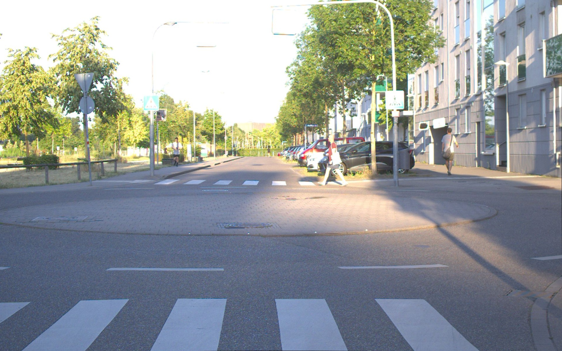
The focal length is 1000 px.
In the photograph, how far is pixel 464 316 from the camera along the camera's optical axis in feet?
31.3

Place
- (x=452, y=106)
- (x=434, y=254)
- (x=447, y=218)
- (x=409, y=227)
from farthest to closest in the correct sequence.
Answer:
(x=452, y=106) → (x=447, y=218) → (x=409, y=227) → (x=434, y=254)

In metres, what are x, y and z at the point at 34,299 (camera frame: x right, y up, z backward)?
(-2.60, -1.35, -10.66)

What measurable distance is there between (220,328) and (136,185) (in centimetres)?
2489

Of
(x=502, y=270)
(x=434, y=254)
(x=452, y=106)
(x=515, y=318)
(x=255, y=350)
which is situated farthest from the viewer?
(x=452, y=106)

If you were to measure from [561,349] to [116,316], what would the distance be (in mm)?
3994

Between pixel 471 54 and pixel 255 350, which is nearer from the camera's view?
pixel 255 350

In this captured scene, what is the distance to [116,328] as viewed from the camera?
344 inches

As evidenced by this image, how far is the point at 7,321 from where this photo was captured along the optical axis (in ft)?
30.3

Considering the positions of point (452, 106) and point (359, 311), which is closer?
point (359, 311)

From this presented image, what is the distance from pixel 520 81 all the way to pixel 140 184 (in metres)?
17.2

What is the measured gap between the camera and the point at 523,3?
4082 centimetres

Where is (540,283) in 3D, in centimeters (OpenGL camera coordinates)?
(307, -130, -1177)

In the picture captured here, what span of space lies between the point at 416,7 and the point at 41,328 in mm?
30500

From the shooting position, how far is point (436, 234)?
1737 centimetres

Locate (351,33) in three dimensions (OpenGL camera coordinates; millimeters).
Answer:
(2693, 5150, -37546)

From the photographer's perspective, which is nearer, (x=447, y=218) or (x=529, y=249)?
(x=529, y=249)

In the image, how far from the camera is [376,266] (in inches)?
523

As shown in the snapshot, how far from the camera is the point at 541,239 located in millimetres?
16516

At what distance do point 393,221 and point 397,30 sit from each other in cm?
1910

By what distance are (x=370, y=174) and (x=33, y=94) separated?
21.0m

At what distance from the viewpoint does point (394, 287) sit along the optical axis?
447 inches

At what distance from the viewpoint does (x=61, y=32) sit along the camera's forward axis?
42319mm
